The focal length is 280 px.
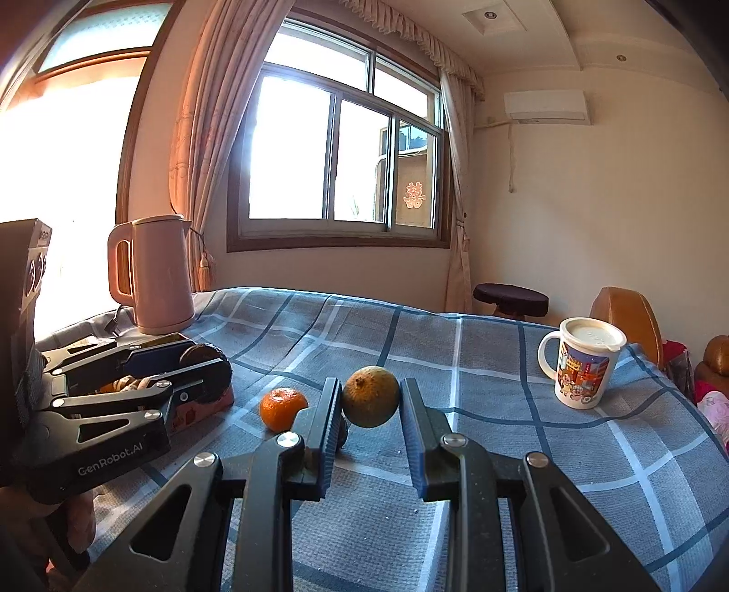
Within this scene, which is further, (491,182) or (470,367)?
(491,182)

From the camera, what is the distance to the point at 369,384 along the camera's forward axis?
11.0cm

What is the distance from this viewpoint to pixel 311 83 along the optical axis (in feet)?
3.93

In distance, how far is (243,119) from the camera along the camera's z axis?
1.00 m

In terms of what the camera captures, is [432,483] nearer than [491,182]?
Yes

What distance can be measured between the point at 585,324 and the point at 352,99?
1.83 metres

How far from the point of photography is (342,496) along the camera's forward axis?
0.574 feet

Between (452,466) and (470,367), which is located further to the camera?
(470,367)

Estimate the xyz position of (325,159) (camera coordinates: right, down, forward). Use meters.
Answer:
(-0.246, -0.911, 1.463)

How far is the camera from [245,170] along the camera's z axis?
1.10 meters

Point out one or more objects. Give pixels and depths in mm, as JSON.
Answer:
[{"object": "small orange", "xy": [283, 408], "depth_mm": 232}, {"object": "lidded cartoon mug", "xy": [583, 362], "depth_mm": 250}, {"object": "yellow-green round fruit", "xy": [370, 396], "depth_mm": 108}]

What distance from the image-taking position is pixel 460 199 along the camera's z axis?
7.078 ft

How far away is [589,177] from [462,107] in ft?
4.01

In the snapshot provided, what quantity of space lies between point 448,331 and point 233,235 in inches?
44.00

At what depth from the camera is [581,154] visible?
1.50 metres

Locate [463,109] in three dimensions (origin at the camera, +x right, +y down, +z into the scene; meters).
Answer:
(0.830, -1.777, 1.851)

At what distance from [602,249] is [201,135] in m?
2.65

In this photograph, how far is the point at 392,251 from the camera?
1887 mm
